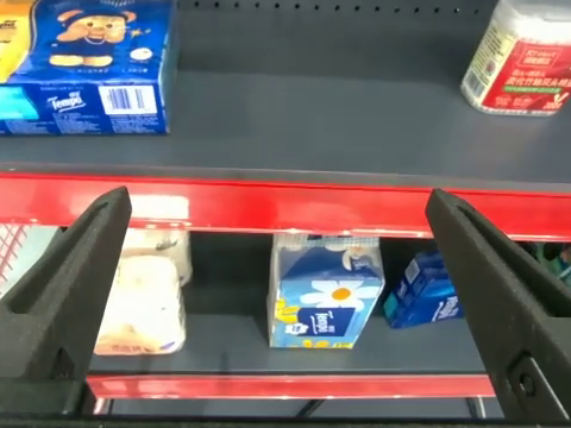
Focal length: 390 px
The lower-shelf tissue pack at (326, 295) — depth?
0.505 m
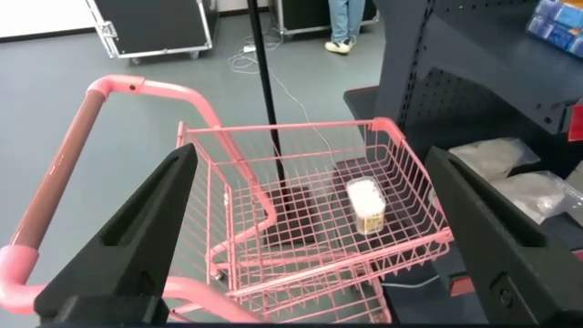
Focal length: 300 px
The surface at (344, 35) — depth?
2.293 m
